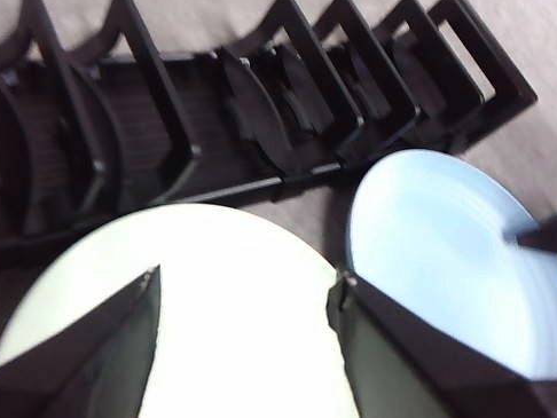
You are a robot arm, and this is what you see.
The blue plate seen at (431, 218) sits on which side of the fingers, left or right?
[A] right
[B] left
[A]
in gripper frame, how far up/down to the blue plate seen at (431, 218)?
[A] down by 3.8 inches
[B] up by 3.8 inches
[A]
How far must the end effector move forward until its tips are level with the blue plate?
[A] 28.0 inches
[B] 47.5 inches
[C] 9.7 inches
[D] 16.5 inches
[C]
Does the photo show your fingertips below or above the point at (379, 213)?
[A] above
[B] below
[B]
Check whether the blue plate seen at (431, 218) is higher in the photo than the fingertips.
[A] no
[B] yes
[B]
